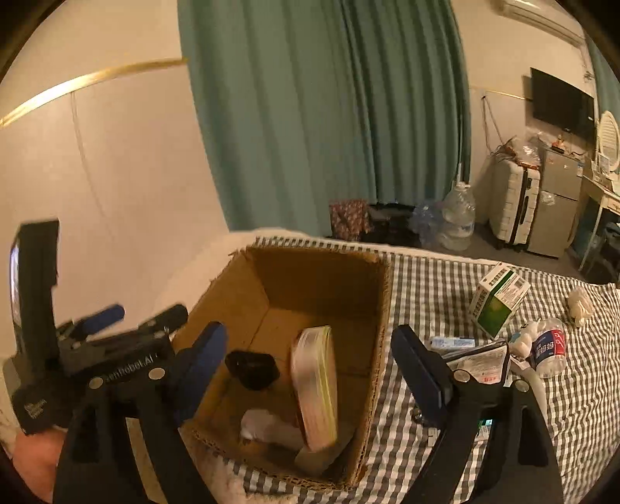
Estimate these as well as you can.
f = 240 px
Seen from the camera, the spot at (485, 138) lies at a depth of 1.28m.
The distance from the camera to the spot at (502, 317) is 0.26m.
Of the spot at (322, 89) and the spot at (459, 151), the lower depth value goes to the spot at (322, 89).
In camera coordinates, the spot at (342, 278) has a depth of 0.33m.
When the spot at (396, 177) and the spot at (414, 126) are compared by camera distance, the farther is the spot at (396, 177).
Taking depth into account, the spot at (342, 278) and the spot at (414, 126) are 1.82m apart.
